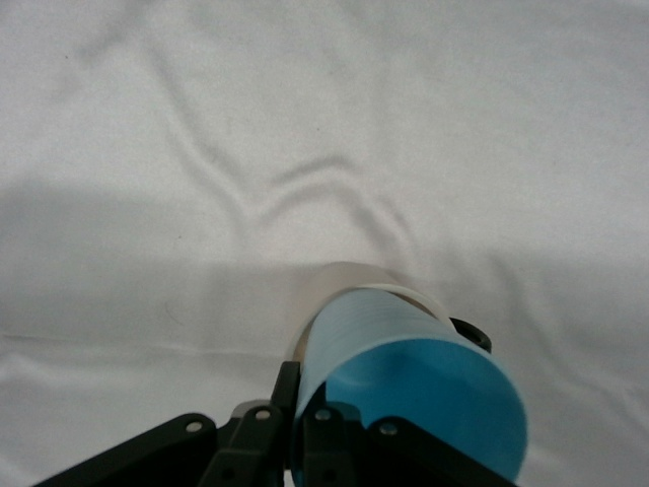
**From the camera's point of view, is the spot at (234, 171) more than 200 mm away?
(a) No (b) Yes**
b

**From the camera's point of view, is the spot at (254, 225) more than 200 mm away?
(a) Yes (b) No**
a

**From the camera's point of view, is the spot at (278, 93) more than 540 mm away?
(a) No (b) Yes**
a

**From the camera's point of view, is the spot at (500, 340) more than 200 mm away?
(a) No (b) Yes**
b

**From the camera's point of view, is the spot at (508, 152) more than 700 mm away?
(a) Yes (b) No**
b

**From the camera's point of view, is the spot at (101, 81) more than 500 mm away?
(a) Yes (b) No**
b

